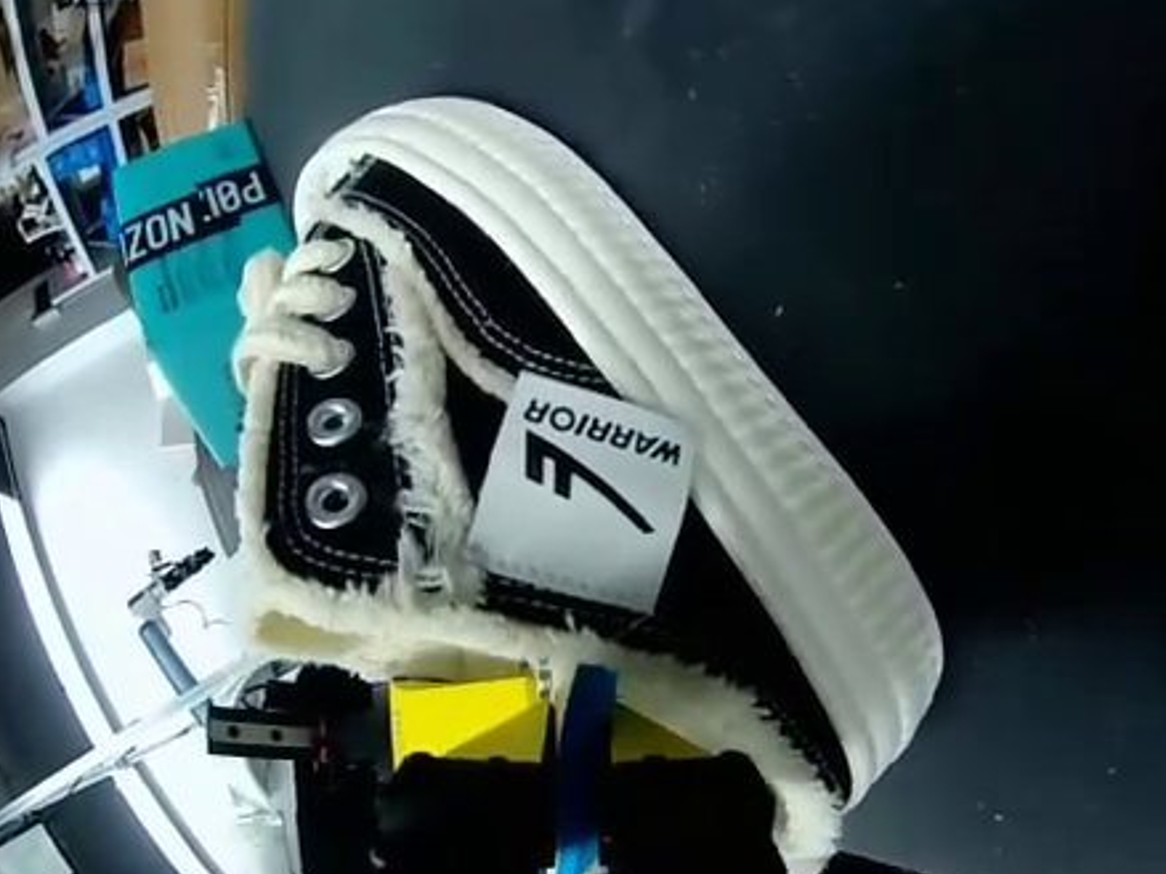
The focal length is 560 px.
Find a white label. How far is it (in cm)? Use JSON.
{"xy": [588, 484], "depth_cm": 9.8}
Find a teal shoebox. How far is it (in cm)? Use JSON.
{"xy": [197, 203], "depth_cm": 36.3}
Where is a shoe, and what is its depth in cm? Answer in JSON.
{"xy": [468, 269], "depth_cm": 11.9}
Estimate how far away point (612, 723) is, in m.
0.089
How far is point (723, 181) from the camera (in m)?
0.101
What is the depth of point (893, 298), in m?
0.085
